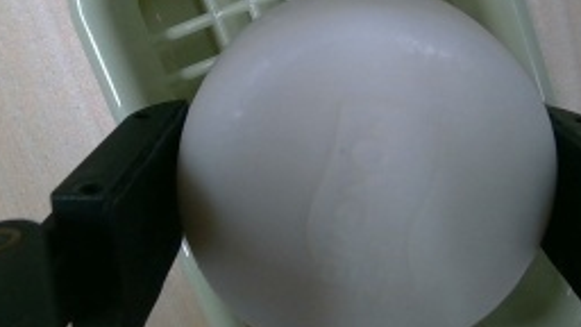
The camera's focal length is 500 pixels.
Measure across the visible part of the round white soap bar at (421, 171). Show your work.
Physical size ≈ 5.9 cm
Edge pixels: (180, 171), (554, 171)
Size in pixels = 554 - 180 = 374 px
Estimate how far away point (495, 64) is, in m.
0.071
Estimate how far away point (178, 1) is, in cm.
11.6
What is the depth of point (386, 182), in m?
0.071
